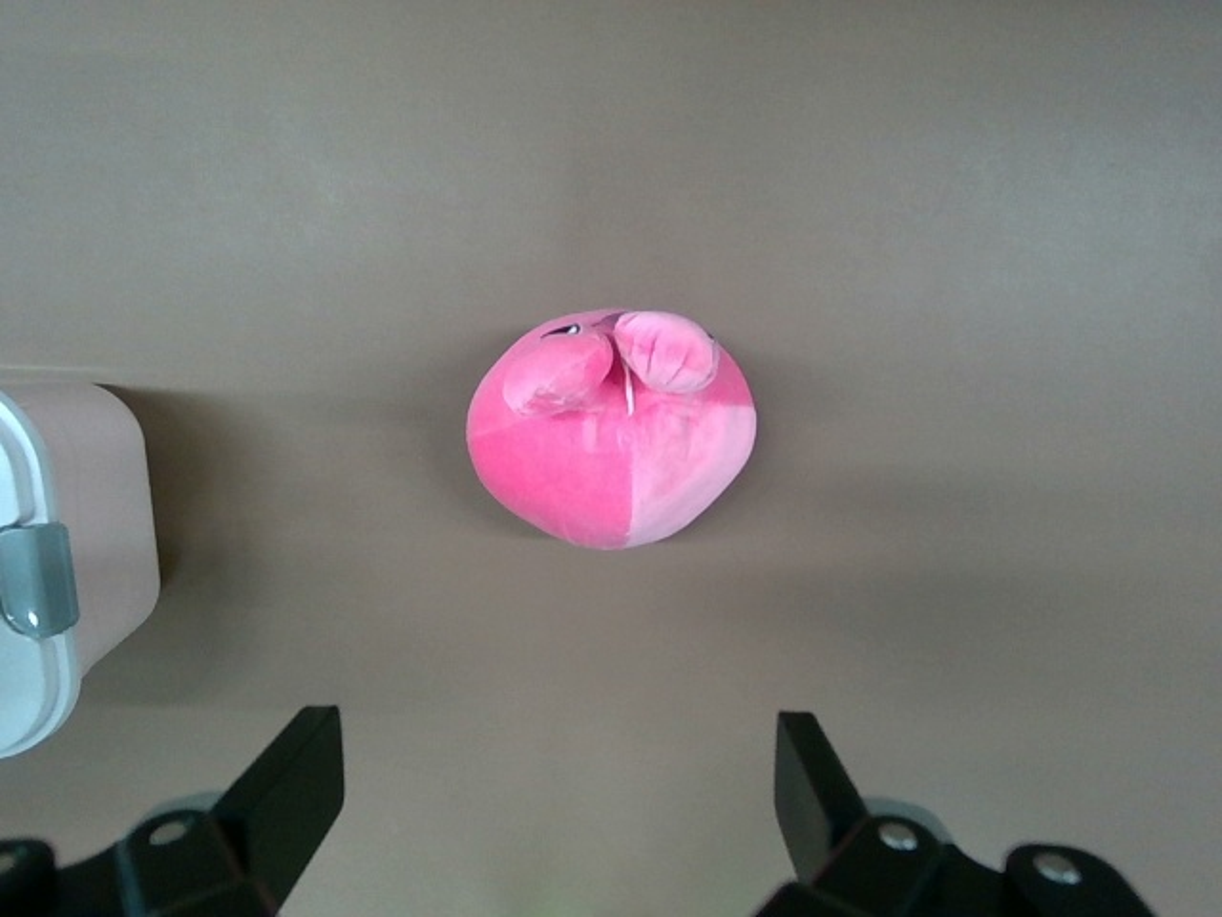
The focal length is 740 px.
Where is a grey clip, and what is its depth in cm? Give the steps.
Location: (41, 610)
Endpoints: (28, 525), (42, 639)
Size in the image = sqrt((42 - 28)^2 + (639 - 525)^2) = 115 px
Real size: about 6.3 cm
Depth = focal length * real size / size in the image = 740 * 6.3 / 115 = 40.5 cm
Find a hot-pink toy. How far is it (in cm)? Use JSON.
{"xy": [613, 421], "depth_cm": 39.9}
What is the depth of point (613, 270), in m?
0.527
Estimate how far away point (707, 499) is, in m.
0.475
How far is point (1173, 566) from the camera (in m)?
0.576
